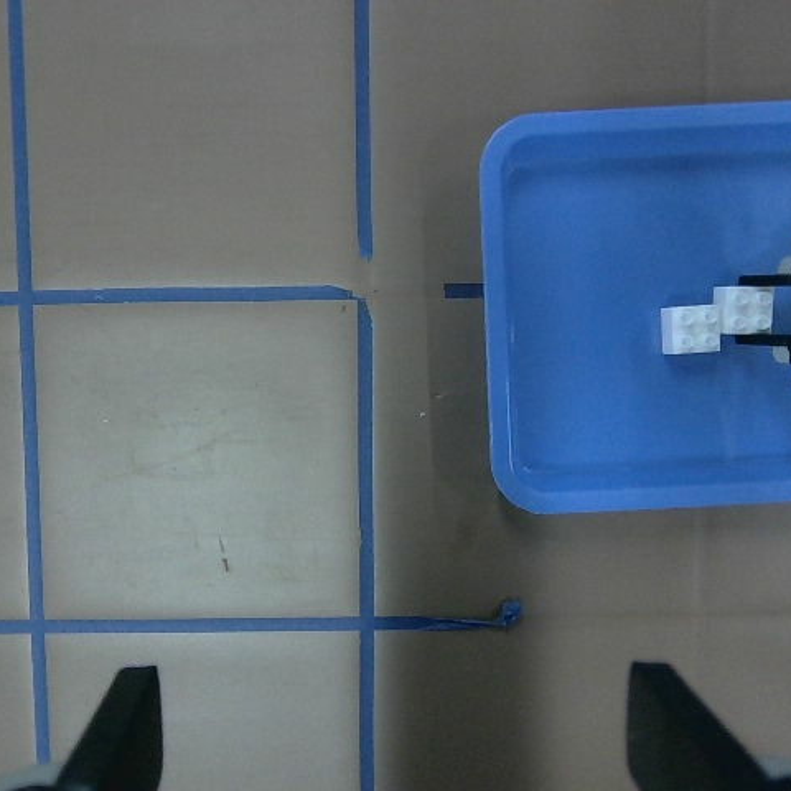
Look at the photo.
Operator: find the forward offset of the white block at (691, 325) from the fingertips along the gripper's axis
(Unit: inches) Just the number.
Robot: 14.5
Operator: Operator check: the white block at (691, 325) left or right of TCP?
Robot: right
